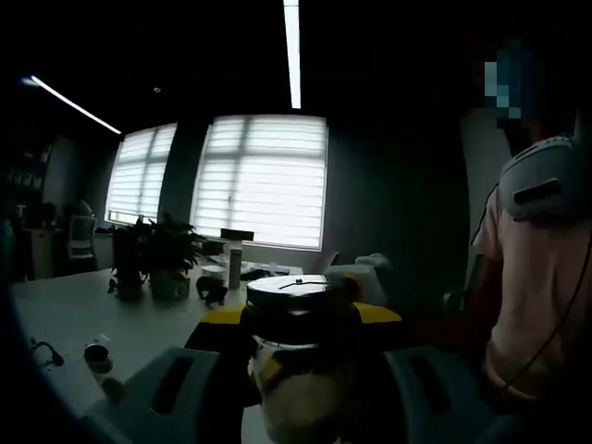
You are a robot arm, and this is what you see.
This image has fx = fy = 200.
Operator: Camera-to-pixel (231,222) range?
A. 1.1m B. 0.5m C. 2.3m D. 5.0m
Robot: C. 2.3m
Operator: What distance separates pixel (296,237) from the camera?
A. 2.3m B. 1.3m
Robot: A. 2.3m
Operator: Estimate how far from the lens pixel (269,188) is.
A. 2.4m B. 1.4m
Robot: A. 2.4m
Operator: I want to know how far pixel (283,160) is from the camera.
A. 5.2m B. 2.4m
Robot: B. 2.4m
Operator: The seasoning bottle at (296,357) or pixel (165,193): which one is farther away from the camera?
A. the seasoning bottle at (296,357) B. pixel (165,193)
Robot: B. pixel (165,193)
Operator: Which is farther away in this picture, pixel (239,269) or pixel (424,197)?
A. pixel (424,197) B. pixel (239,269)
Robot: A. pixel (424,197)
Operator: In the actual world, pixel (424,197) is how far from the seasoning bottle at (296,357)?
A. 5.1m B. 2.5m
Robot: B. 2.5m
